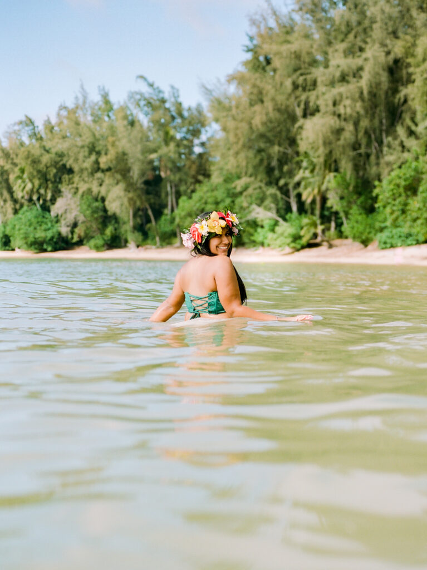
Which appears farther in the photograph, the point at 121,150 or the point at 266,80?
the point at 121,150

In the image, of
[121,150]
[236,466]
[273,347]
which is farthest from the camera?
[121,150]

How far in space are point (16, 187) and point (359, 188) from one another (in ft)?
108

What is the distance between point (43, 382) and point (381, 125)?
2958 cm

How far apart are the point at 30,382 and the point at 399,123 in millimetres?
28836

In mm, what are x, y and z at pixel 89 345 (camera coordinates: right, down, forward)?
(-1055, 518, 4770)

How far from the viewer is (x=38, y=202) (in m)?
51.5

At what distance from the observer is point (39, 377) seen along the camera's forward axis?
144 inches

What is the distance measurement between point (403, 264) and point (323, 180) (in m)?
9.78

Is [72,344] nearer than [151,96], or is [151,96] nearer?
[72,344]

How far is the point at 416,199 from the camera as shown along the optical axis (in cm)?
2483

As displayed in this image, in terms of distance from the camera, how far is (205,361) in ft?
13.4

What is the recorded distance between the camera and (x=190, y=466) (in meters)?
2.15

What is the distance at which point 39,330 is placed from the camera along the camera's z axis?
5.71m

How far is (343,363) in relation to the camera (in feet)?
13.1

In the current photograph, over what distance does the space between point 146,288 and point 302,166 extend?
24554 millimetres

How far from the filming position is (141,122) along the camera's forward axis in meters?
44.8

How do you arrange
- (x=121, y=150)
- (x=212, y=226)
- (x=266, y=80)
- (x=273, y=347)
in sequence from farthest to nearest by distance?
(x=121, y=150) > (x=266, y=80) > (x=212, y=226) > (x=273, y=347)

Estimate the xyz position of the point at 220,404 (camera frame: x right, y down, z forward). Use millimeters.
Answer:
(35, 626, 2945)

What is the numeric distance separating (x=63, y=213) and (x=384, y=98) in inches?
1134

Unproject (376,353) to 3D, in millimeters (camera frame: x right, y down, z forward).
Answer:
(1271, 536, 4375)

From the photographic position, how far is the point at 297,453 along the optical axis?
2.29 m
